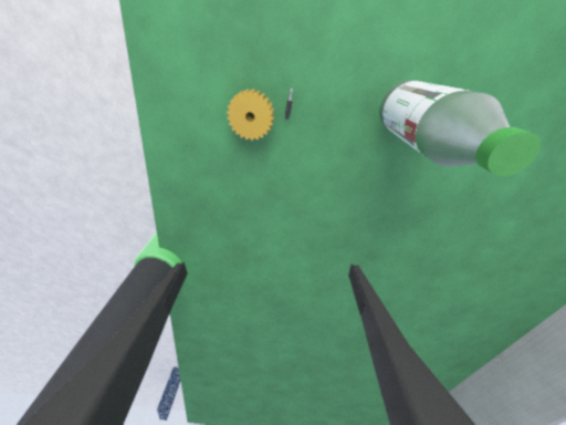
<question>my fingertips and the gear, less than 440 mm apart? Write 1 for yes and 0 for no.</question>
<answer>1</answer>
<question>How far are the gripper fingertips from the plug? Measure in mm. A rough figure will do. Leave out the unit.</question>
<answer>234</answer>
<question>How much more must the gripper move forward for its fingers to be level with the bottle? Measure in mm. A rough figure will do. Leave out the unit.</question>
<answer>80</answer>
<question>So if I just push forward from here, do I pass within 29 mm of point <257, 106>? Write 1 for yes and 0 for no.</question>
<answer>0</answer>
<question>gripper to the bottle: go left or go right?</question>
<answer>right</answer>
